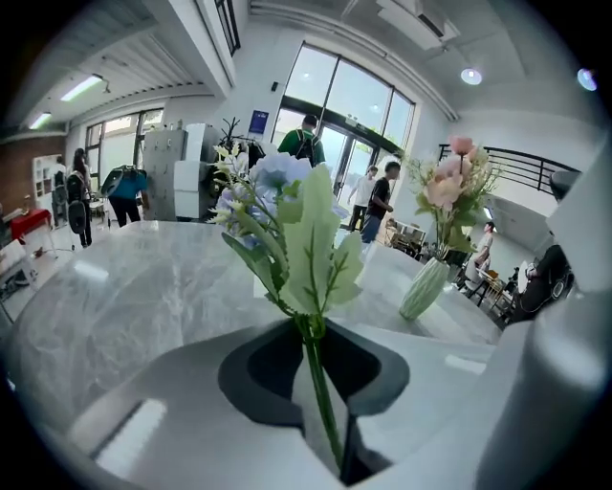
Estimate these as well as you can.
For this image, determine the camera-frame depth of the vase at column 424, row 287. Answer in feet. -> Approximately 0.7 ft.
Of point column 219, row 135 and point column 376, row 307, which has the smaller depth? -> Point column 376, row 307.
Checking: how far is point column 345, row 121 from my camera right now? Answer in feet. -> Approximately 8.6 ft.
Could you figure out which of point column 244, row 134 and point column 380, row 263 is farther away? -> Point column 244, row 134.
